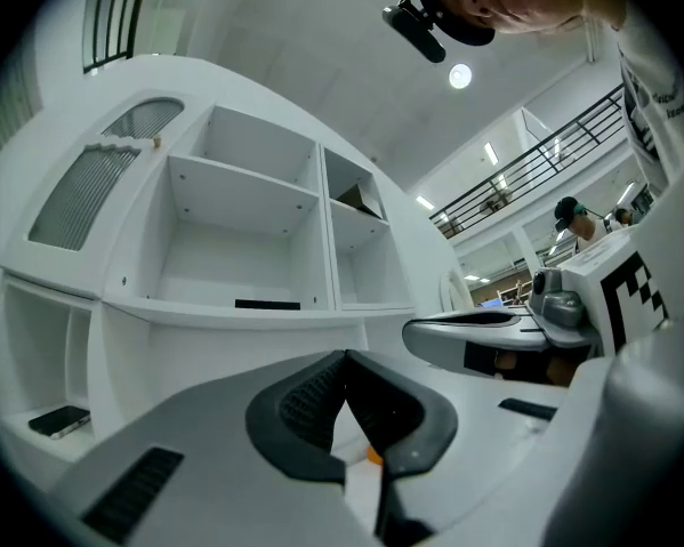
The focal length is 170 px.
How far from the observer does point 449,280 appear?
4.304 feet

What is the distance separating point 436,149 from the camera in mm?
3574

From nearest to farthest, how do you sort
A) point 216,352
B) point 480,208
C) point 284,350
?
point 216,352 < point 284,350 < point 480,208

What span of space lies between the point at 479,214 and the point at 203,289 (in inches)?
183.08

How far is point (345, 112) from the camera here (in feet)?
9.583

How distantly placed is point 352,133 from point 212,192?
4.371 m

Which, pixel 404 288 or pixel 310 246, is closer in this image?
pixel 310 246

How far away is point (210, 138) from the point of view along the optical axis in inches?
17.26

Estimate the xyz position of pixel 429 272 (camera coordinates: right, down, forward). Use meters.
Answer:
(0.672, -0.006, 1.232)

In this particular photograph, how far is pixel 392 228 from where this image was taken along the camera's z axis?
60.6cm

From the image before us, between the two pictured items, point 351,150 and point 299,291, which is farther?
point 351,150

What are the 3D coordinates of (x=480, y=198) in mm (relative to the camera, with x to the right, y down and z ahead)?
(3187, -1729, 3137)

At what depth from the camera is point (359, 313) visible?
0.374 m

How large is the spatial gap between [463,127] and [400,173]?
2058mm

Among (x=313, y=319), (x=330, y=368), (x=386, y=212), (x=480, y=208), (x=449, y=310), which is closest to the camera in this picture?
(x=330, y=368)

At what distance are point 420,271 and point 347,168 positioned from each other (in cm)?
83.9

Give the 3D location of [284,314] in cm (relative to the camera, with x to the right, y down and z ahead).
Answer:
(-9.8, 7.1, 28.5)

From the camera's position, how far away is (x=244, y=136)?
47.4 cm

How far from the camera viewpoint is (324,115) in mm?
2950

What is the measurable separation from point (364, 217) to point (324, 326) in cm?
36.9

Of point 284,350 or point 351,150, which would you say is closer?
point 284,350

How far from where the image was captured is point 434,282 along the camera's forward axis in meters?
1.218

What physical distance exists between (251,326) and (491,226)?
13.277 ft
